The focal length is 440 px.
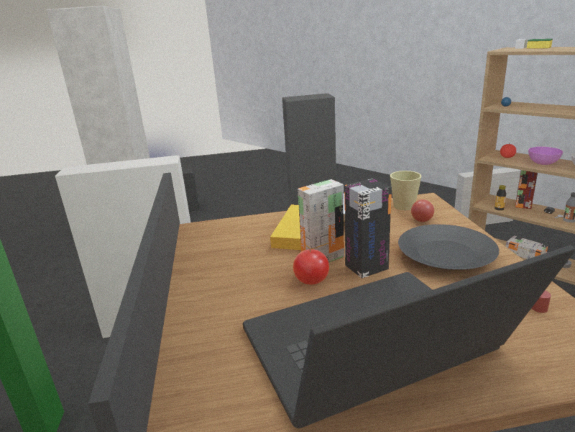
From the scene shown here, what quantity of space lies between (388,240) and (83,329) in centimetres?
203.0

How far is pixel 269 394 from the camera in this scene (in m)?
0.629

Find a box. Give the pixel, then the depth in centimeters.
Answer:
[367, 227], 84.8 centimeters

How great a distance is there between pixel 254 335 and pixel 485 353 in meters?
0.364

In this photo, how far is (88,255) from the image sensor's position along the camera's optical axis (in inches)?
81.45

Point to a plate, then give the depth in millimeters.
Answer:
(448,246), 978 millimeters

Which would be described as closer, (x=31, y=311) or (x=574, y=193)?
(x=574, y=193)

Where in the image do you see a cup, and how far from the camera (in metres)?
(405, 189), 1.148 metres

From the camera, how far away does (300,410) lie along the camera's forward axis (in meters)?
0.532

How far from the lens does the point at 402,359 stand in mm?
552

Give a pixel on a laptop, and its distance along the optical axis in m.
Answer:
(391, 334), 0.486 m

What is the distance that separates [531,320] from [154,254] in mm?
664

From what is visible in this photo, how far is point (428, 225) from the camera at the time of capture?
40.77 inches

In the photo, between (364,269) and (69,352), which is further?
(69,352)

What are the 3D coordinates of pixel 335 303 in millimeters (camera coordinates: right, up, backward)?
(87, -159, -798)

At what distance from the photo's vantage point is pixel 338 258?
965mm

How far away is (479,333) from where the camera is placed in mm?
600

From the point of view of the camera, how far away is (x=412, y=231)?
1.019 meters

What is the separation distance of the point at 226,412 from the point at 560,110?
1.950 metres

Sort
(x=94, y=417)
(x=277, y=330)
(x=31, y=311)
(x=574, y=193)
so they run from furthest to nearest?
1. (x=31, y=311)
2. (x=574, y=193)
3. (x=277, y=330)
4. (x=94, y=417)

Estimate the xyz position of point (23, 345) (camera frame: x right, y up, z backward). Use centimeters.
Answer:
(-94.9, -46.3, -157.0)
